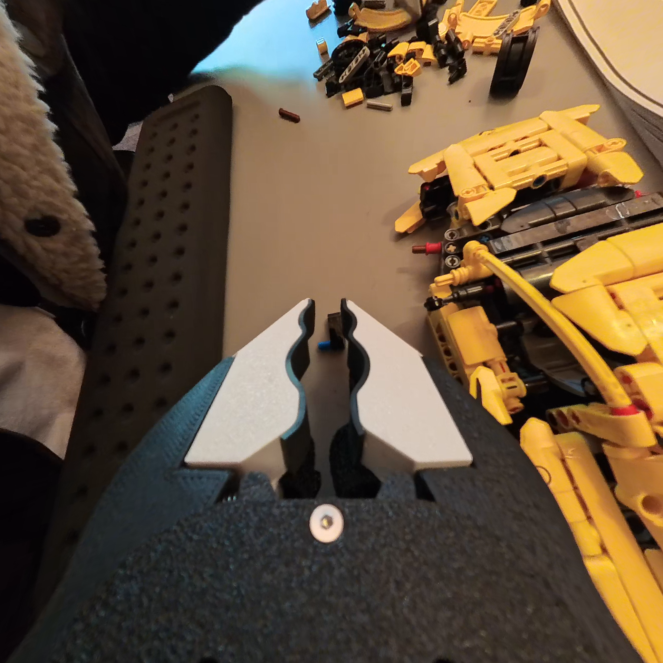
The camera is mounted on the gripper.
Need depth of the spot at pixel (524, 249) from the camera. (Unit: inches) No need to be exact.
5 in
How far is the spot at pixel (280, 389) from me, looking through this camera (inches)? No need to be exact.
3 in
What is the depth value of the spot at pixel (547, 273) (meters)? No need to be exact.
0.11 m
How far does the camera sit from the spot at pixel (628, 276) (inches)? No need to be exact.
3 in
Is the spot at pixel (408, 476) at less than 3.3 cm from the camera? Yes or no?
no
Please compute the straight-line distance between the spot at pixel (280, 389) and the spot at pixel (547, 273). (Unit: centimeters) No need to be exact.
11 cm
